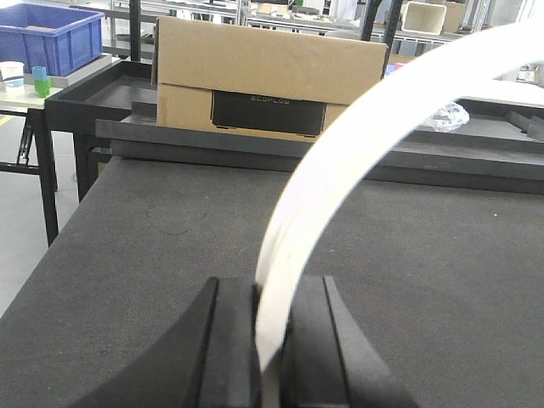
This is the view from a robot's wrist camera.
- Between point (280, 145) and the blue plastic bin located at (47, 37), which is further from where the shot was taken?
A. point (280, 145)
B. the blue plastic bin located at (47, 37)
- B. the blue plastic bin located at (47, 37)
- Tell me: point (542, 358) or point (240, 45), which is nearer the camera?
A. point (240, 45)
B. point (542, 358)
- B. point (542, 358)
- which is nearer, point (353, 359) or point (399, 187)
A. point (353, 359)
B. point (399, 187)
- A. point (353, 359)
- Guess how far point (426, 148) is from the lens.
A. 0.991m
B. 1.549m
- A. 0.991m
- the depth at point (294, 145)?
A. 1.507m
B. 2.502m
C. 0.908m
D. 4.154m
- C. 0.908m
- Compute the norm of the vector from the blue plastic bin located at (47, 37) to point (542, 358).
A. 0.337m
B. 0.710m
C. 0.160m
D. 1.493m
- D. 1.493m
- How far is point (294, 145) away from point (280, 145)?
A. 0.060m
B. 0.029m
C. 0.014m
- B. 0.029m
